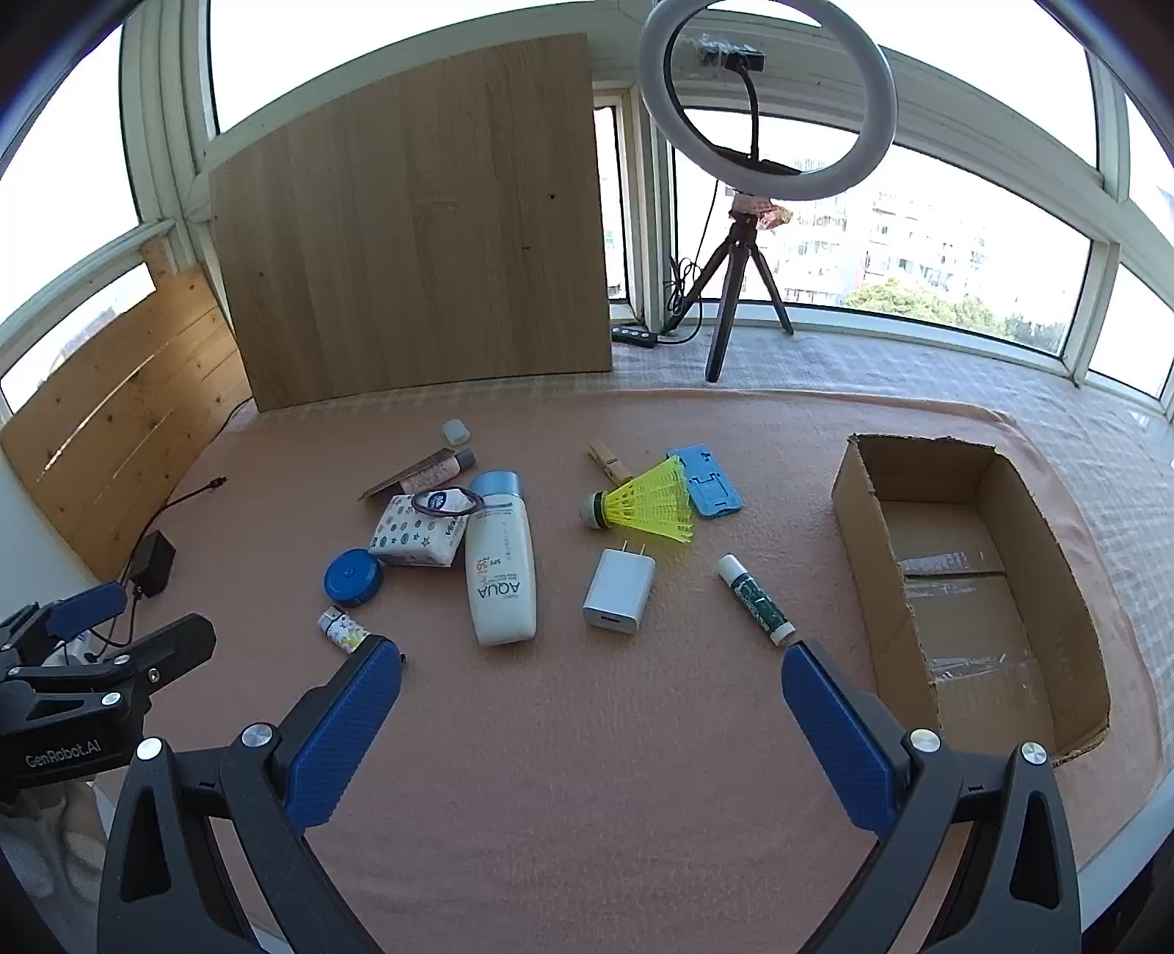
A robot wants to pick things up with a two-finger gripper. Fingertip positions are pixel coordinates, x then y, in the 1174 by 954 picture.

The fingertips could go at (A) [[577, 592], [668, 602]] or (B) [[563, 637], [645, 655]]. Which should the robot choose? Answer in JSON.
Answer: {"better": "A", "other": "misses"}

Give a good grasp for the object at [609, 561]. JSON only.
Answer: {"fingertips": [[580, 588], [666, 606]]}

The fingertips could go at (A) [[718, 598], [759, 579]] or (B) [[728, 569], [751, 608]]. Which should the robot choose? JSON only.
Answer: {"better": "A", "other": "too_narrow"}

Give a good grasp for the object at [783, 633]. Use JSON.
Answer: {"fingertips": [[730, 616], [770, 591]]}

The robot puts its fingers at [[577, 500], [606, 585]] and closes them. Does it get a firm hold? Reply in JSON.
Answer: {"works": false, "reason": "slips"}

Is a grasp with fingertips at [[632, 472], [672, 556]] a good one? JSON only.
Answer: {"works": true}

